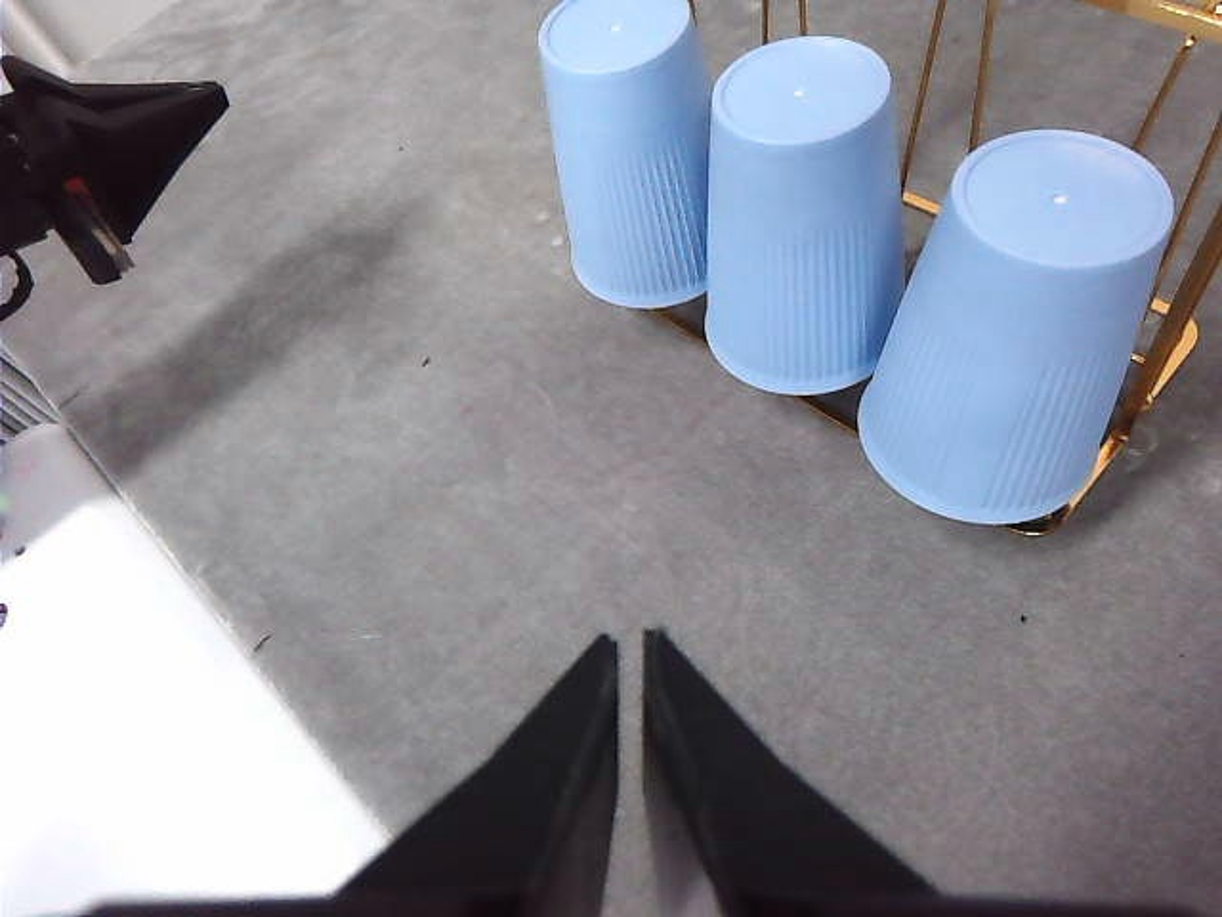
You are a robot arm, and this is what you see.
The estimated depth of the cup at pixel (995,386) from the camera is 24.9 centimeters.
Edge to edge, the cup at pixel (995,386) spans 6.3 centimeters.
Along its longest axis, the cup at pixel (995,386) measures 12.3 centimeters.
